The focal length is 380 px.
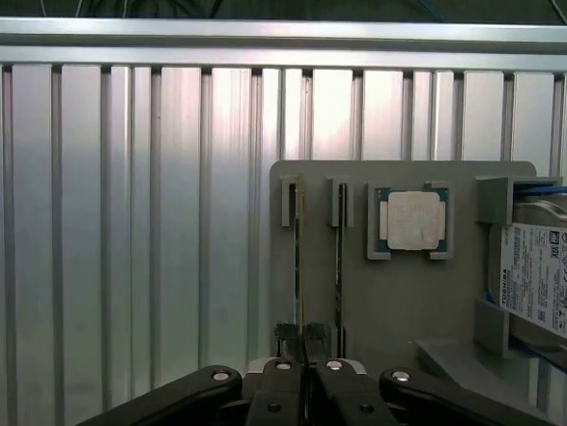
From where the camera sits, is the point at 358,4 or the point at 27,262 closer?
the point at 27,262

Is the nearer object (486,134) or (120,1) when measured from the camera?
(486,134)

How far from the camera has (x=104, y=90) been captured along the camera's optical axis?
299 mm

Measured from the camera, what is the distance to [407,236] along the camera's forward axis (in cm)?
28.3

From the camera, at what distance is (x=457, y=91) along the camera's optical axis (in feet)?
1.001

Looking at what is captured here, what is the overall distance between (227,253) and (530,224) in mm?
211

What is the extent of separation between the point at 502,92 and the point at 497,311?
0.171 metres

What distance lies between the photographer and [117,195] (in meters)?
0.298

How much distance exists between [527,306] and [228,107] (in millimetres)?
252

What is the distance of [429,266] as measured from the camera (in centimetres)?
29.6

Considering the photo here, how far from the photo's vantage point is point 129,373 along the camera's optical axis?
0.303m

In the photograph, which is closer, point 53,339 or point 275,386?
point 275,386

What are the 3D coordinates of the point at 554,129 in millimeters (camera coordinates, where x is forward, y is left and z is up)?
(308, -218, 67)

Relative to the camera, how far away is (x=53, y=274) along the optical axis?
0.299 m

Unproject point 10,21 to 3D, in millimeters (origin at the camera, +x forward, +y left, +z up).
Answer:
(292, 215, 151)

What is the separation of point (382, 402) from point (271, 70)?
0.872ft

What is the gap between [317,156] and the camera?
30.0cm

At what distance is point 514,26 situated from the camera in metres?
0.302

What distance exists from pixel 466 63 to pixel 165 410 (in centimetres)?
32.1

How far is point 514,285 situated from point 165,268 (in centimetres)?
25.4

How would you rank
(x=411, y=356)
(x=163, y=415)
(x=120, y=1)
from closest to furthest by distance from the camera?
(x=163, y=415) → (x=411, y=356) → (x=120, y=1)

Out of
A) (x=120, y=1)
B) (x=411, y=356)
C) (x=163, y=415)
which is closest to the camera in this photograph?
(x=163, y=415)

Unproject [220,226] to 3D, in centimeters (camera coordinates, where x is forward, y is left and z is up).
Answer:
(30.1, 5.0, -1.1)
